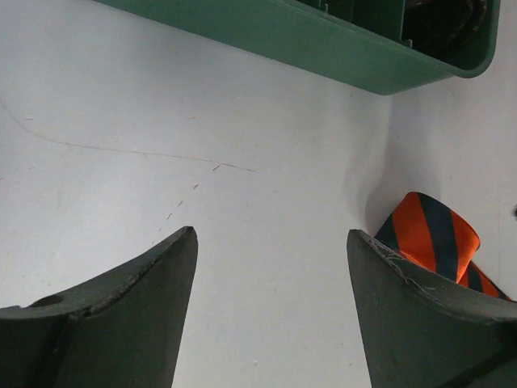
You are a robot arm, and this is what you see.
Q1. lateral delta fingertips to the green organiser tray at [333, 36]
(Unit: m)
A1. 0.04 right

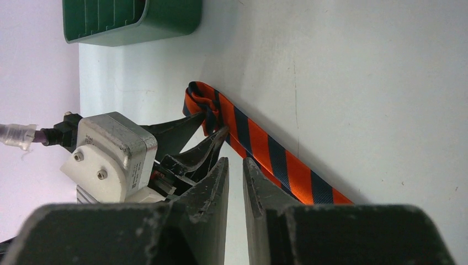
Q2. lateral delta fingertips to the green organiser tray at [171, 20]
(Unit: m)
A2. 0.08 left

